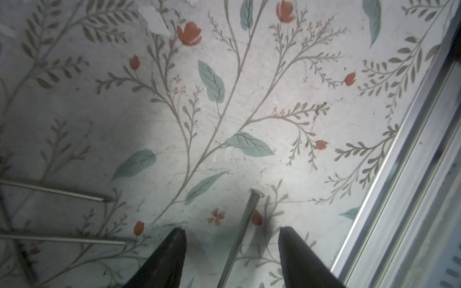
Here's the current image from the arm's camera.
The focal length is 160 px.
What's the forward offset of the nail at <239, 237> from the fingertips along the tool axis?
0.6 cm

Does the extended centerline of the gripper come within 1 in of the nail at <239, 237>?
yes

